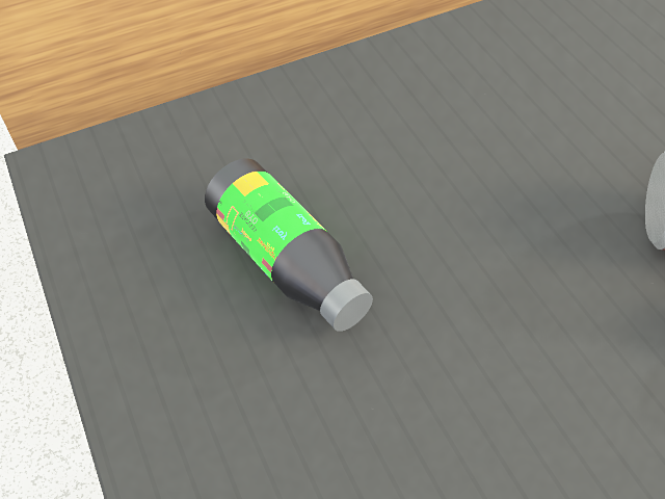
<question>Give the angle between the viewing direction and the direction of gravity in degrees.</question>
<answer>37</answer>
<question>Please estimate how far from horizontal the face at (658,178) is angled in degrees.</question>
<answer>90</answer>
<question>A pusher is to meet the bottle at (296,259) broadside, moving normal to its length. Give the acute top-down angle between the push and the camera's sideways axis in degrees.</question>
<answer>36</answer>
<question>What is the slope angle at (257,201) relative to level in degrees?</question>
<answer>10</answer>
